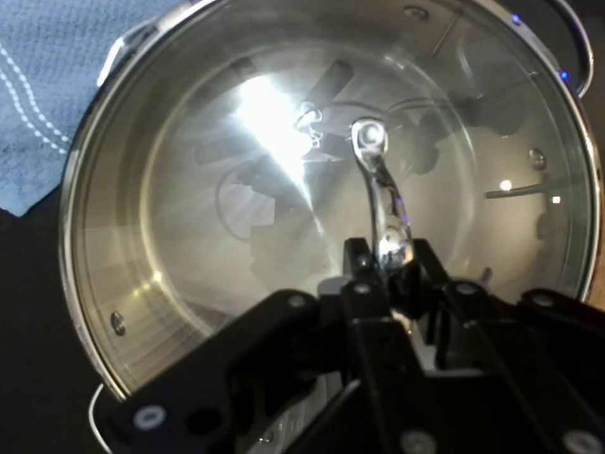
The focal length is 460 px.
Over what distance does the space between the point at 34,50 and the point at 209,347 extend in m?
0.256

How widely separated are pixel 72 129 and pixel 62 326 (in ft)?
0.430

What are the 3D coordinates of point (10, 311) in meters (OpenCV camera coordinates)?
(-0.191, 0.055, 0.304)

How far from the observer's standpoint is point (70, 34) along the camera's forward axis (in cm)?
27.4

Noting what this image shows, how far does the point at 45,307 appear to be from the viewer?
0.306 metres

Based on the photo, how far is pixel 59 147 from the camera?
0.932 feet

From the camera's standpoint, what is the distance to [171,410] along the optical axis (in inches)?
3.30

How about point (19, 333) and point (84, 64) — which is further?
point (19, 333)

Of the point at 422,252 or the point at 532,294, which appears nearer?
the point at 532,294

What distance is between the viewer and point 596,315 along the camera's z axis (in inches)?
4.52

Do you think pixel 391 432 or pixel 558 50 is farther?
pixel 558 50

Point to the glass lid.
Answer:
(316, 190)

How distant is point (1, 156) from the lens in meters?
0.281

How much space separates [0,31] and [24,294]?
0.526 feet

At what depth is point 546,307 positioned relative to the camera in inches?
4.66

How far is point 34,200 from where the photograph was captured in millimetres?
290

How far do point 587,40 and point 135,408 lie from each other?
0.360 meters

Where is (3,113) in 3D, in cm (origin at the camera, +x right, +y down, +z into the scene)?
(-17.8, -6.8, 27.8)
